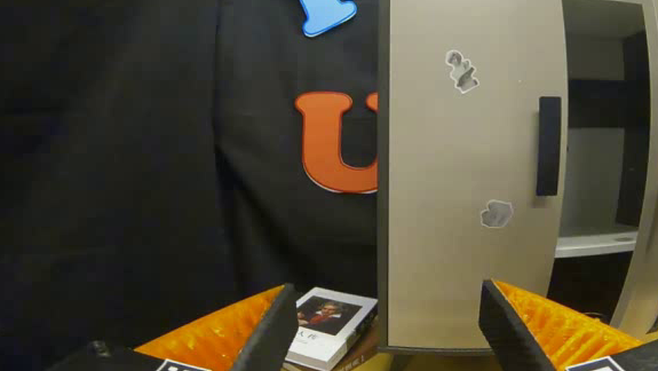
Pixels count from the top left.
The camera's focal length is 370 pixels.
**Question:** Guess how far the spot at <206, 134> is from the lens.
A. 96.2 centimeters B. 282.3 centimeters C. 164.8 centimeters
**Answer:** A

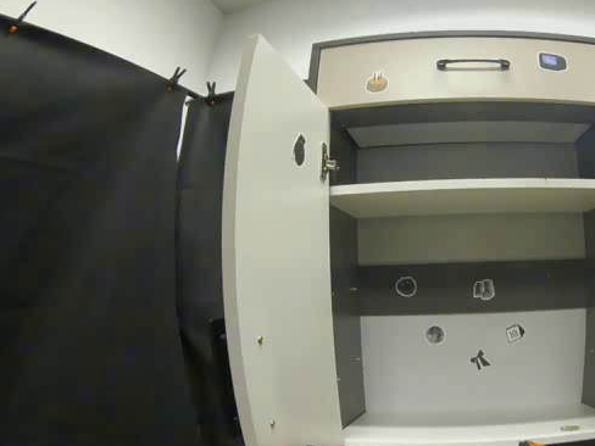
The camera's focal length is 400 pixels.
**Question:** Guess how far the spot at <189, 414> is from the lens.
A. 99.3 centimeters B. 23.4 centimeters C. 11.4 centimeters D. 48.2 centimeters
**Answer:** A

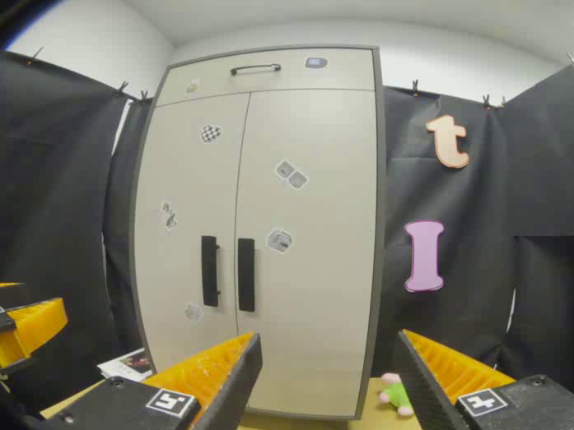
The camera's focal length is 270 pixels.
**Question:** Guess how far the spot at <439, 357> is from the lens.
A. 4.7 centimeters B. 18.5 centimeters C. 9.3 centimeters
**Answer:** C

